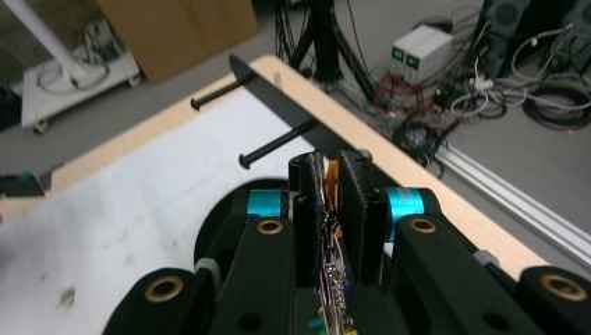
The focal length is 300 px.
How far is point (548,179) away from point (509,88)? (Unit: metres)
~0.467 m

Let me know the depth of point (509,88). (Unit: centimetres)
Around 129.1 cm.

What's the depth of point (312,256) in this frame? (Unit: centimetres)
It's roughly 8.1 cm from the lens.

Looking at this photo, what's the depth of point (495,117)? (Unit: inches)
Estimated at 48.0 in.

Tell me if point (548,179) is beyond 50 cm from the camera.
yes

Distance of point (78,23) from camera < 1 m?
no

